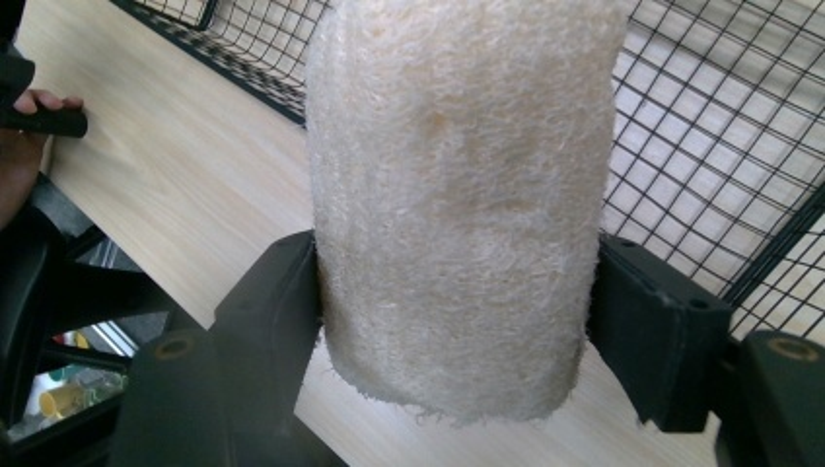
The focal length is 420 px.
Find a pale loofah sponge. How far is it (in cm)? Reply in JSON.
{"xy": [460, 102], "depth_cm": 6.2}
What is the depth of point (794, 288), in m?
0.188
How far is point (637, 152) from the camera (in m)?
0.207
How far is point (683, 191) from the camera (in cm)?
20.0
